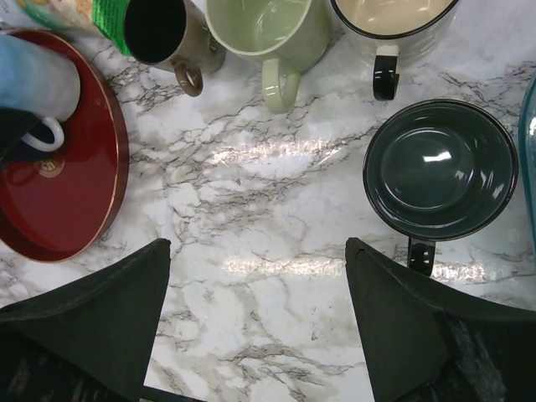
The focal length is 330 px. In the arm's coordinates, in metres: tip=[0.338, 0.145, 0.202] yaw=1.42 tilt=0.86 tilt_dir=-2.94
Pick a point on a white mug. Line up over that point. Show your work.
White mug: pixel (380, 35)
Spot straight below the gripper: (334, 208)
Offset right in the image: about 0.046 m
Offset up in the image: about 0.122 m
Image right, in the arm's axes = (cos(yaw), sin(yaw)) = (cos(1.42), sin(1.42)) = (0.150, 0.989)
Image up, in the arm's axes = (-sin(yaw), cos(yaw)) = (-0.989, 0.150)
Move = offset right * image right + offset up * image up = 0.046 * (0.150, 0.989) + 0.122 * (-0.989, 0.150) = (-0.114, 0.064) m
Goal = tip + move = (0.338, 0.145) + (-0.114, 0.064) = (0.224, 0.209) m
Length of the move = sqrt((-0.114)^2 + 0.064^2) = 0.131 m
Already lined up (within 0.02 m)? 0.131 >= 0.02, so no
